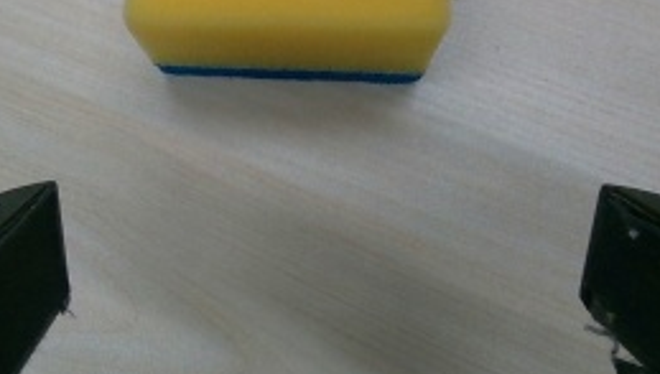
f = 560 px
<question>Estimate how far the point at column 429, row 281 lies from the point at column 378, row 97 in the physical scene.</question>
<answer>49 mm</answer>
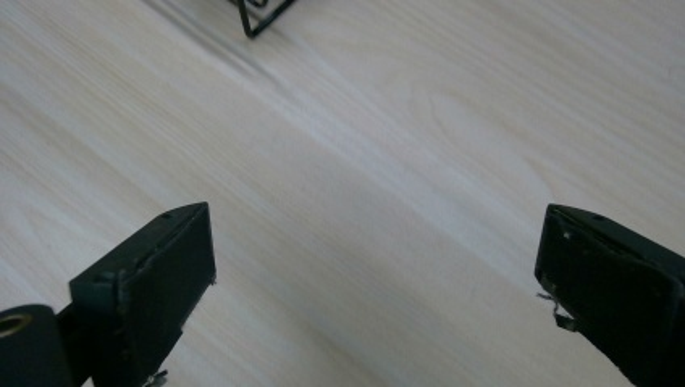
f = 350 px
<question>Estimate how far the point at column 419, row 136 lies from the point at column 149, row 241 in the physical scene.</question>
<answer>168 mm</answer>
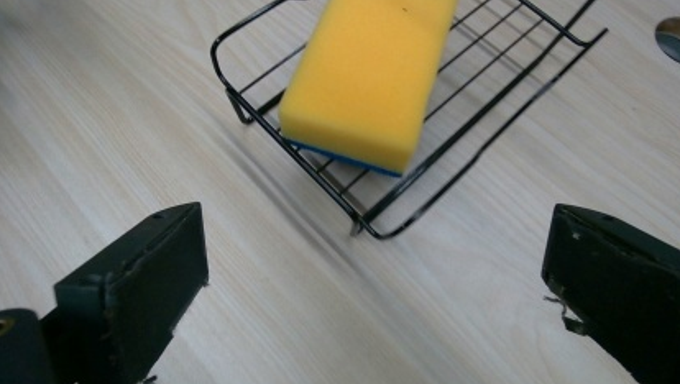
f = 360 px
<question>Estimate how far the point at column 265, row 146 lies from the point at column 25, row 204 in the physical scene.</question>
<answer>155 mm</answer>
